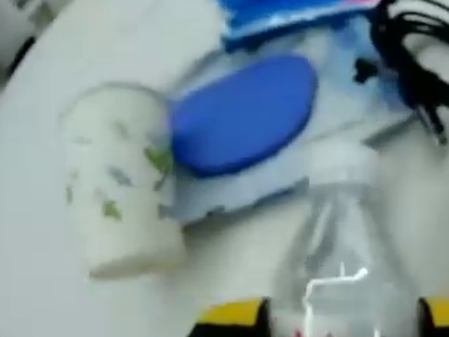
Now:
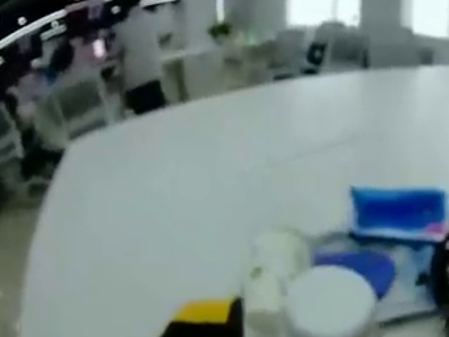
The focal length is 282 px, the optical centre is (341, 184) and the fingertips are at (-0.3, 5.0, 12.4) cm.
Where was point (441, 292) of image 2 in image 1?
[411, 82]
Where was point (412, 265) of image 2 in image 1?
[342, 52]
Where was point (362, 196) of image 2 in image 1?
out of view
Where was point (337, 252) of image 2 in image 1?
[214, 79]
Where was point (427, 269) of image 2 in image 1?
[368, 51]
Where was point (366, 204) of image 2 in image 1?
out of view
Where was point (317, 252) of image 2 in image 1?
[180, 96]
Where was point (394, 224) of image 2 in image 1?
[291, 5]
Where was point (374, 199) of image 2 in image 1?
out of view
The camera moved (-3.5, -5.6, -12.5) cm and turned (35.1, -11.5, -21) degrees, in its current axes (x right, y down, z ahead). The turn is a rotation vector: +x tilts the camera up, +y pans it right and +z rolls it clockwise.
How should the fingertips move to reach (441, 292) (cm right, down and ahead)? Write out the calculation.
Same point in image 1: (411, 82)
Lens distortion: too large to triangulate
Depth ≈ 25.0 cm
Right of the camera ≈ 9.9 cm
Down from the camera ≈ 10.7 cm
Offset = (right, down, depth) - fingertips = (9.9, 10.7, 25.0) - (-0.3, 5.0, 12.4) = (10.2, 5.7, 12.6) cm
Between the fingers? no
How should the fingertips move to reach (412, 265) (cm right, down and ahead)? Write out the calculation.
Same point in image 1: (342, 52)
Lens distortion: too large to triangulate
Depth ≈ 30.4 cm
Right of the camera ≈ 8.2 cm
Down from the camera ≈ 9.2 cm
Offset = (right, down, depth) - fingertips = (8.2, 9.2, 30.4) - (-0.3, 5.0, 12.4) = (8.5, 4.2, 18.0) cm
Between the fingers? no
